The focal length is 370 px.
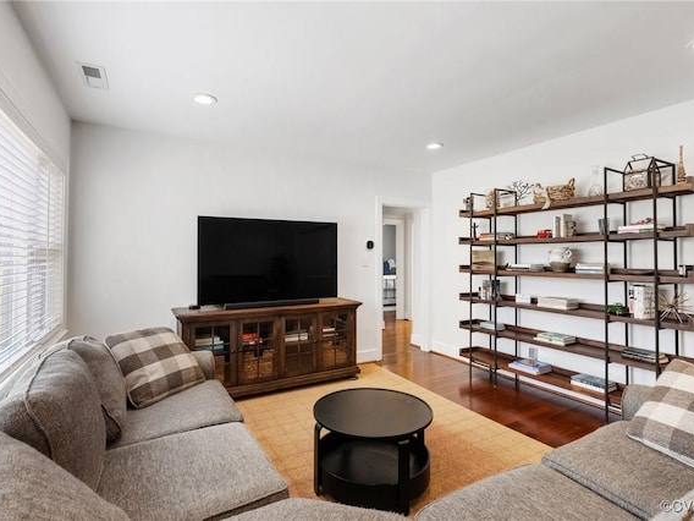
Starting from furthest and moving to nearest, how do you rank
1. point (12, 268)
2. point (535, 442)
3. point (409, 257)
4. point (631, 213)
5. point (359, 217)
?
point (409, 257) → point (359, 217) → point (631, 213) → point (535, 442) → point (12, 268)

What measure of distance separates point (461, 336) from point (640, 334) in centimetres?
193

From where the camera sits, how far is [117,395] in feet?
5.83

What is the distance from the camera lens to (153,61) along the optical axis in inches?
87.5

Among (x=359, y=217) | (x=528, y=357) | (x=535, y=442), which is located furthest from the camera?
(x=359, y=217)

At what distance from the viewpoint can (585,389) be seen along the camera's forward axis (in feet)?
10.0

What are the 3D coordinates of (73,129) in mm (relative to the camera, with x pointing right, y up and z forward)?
(-2347, 1128, 3193)

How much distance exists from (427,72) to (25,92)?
7.41 ft

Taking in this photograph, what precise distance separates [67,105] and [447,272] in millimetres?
4207

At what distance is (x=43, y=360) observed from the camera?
1.51m

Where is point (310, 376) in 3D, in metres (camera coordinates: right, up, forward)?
(-0.36, -1.14, 3.68)

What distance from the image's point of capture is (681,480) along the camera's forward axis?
134 centimetres

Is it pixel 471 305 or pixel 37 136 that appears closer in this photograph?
pixel 37 136

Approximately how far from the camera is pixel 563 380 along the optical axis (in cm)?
325

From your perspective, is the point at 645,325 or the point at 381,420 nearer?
the point at 381,420

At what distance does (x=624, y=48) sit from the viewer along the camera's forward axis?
207 cm

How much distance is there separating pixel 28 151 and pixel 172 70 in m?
0.97

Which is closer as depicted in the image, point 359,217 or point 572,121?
point 572,121

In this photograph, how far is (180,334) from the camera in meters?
3.24

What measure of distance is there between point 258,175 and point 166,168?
2.91 ft

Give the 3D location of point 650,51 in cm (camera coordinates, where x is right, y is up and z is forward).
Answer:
(171, 117, 211)

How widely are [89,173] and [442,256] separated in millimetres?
3949

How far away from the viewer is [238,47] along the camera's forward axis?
2070 mm
